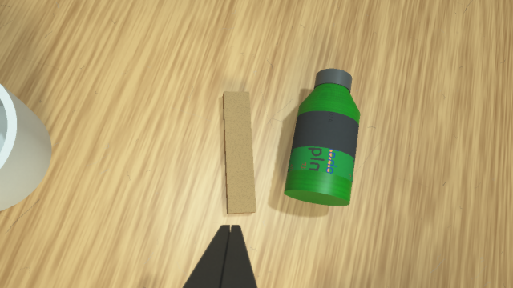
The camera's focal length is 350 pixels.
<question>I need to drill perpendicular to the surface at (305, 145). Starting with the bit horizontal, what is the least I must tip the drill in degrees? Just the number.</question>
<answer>40</answer>
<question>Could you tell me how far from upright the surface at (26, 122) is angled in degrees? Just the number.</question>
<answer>1</answer>
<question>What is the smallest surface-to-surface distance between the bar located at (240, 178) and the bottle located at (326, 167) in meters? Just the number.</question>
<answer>0.022</answer>
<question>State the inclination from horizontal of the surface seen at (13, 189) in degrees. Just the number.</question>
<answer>88</answer>
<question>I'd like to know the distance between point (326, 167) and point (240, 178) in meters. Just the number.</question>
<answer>0.068</answer>
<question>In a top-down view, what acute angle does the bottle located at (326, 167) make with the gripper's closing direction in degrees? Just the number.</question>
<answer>79</answer>
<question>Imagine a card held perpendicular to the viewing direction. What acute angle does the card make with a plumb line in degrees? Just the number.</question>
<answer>72</answer>
